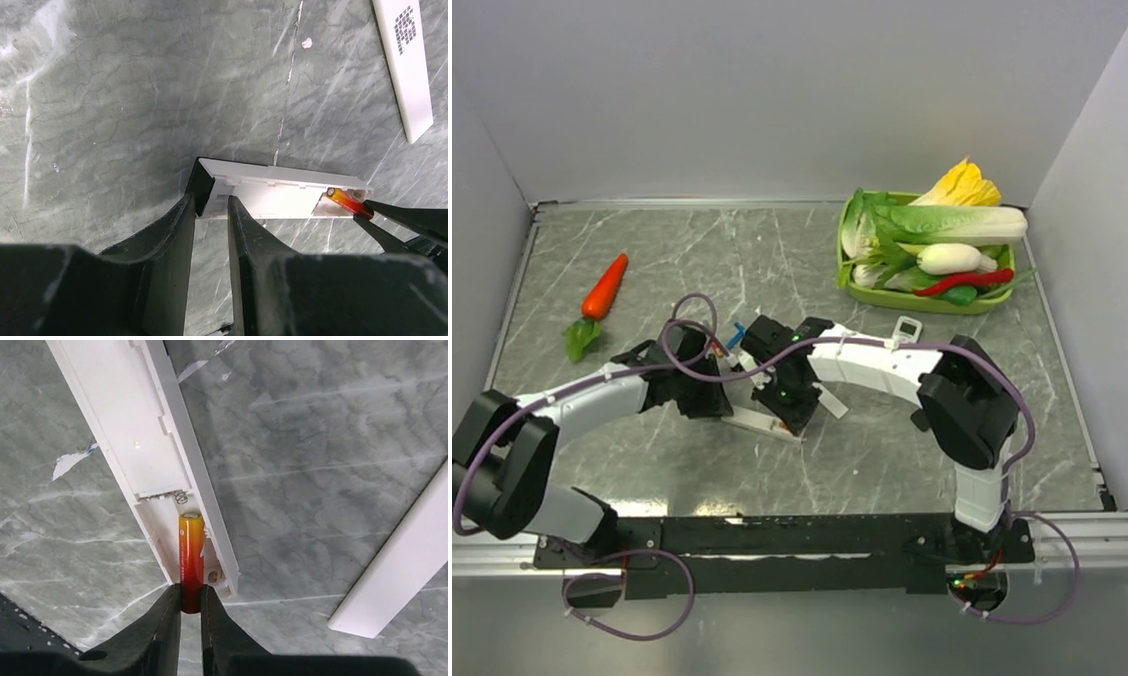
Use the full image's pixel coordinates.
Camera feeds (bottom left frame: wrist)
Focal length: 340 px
**Question:** Lateral offset direction of the remote near [129, 417] relative to the TCP: left or right?
**Answer:** left

**Question:** Left or right: where is the cover near [411, 562] relative to the jaws?
**Answer:** right

**Question:** Is the spring near [179, 498] inside 0.7 in of the manipulator's finger tips? (Y/N)
**Answer:** N.

**Question:** what is distance of the remote near [129, 417] to the camera
[inches] Round it. Just the number.
**Answer:** 4

